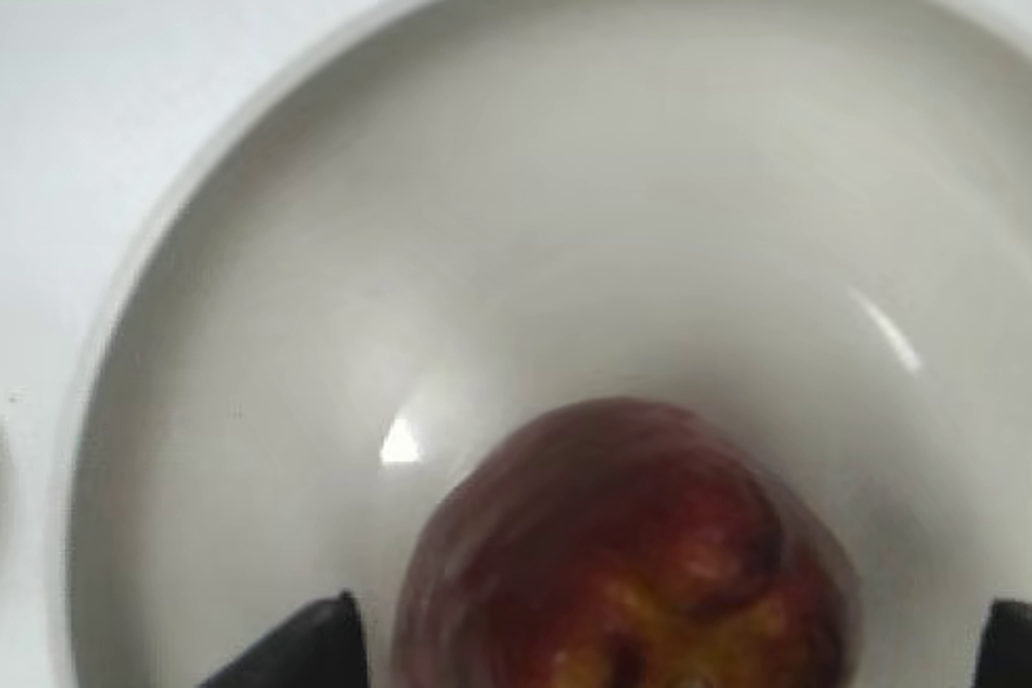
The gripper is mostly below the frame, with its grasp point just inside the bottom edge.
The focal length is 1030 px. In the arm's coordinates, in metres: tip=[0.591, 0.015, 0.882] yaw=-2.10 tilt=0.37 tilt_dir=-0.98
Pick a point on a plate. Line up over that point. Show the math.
Plate: at (1022, 267)
Spot straight below the gripper: (590, 557)
Error right in the image ≈ 0.090 m
Error up in the image ≈ 0.061 m
Image right, in the arm's axes = (cos(yaw), sin(yaw)) = (cos(-2.10), sin(-2.10)) = (-0.505, -0.863)
Image up, in the arm's axes = (-sin(yaw), cos(yaw)) = (0.863, -0.505)
Move = error right · image right + error up · image up = 0.090 · (-0.505, -0.863) + 0.061 · (0.863, -0.505) = (0.007, -0.108) m
New position = tip + move = (0.591, 0.015) + (0.007, -0.108) = (0.598, -0.093) m
Length of the move = √(0.007² + (-0.108)²) = 0.108 m
Lined up before moving (within 0.02 m)? 0.108 ≥ 0.02, so no
